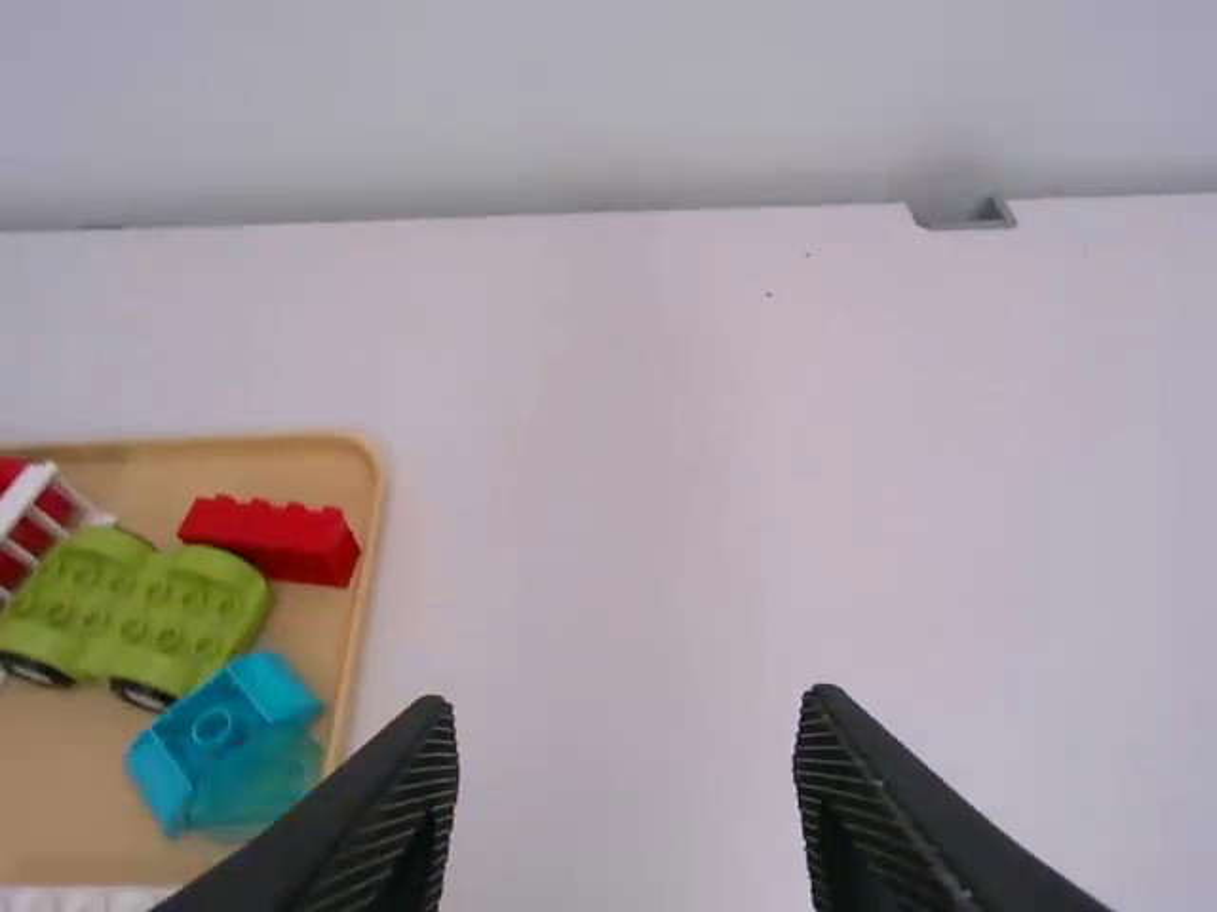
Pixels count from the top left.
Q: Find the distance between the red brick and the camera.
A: Around 0.30 meters.
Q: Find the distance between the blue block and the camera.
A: Around 0.26 meters.
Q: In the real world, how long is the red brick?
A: Around 0.07 meters.
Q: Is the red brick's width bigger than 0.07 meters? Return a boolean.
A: False
